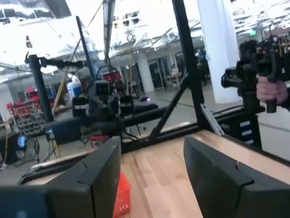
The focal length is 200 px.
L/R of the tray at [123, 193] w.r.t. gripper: left
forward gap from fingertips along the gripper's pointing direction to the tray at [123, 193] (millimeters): 230
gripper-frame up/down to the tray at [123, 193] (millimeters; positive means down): 247
